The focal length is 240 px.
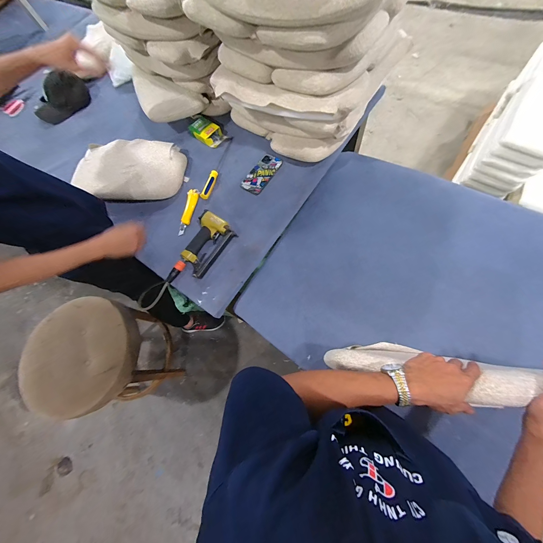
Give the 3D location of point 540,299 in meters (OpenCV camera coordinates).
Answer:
(0.738, 0.077, 0.657)

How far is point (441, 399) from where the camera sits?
38.2 cm

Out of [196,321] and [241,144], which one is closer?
[241,144]

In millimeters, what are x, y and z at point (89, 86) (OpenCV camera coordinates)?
(-857, -868, 1125)

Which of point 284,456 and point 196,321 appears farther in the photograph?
point 196,321

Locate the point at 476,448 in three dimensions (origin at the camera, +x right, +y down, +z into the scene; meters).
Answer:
(0.480, 0.415, 0.561)

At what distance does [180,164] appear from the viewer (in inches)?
34.70

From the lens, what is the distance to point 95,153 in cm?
90.7

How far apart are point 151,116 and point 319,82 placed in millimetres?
632

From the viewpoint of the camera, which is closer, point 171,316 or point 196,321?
point 171,316

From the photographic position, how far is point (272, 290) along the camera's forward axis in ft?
2.420

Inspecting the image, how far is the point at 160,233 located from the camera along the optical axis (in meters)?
0.834

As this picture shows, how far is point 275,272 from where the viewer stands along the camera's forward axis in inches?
29.73

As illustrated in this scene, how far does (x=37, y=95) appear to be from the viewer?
3.846 ft

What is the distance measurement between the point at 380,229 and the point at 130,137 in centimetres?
107.4

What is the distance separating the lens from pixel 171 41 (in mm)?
745

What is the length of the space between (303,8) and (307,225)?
19.58 inches

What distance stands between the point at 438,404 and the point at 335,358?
0.181 meters

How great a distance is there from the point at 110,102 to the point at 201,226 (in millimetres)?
852

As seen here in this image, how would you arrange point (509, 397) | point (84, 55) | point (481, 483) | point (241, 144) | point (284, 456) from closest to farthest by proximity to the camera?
point (284, 456), point (509, 397), point (481, 483), point (84, 55), point (241, 144)

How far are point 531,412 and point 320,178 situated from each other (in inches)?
30.46

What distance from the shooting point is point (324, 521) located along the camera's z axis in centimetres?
14.2

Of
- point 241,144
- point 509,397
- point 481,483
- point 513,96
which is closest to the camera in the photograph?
point 509,397
